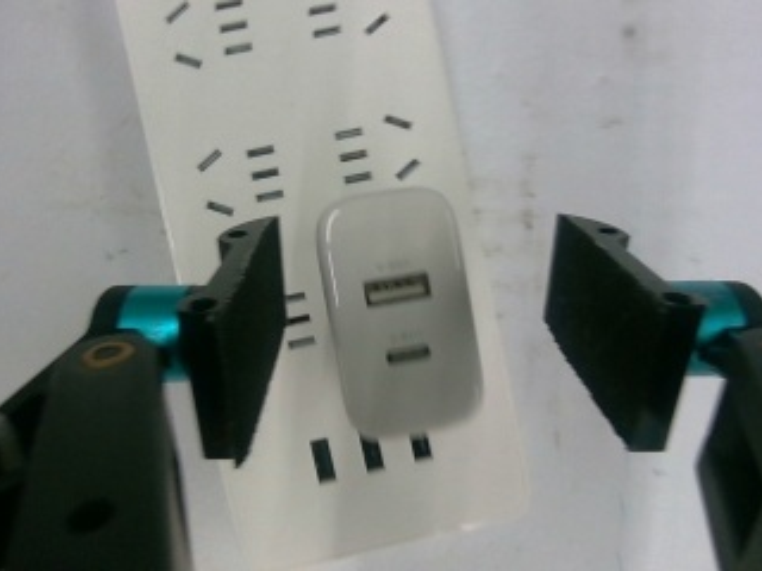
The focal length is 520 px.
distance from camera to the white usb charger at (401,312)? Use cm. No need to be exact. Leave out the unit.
14
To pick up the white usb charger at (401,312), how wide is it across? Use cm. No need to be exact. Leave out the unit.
4
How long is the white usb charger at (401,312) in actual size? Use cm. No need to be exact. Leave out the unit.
7
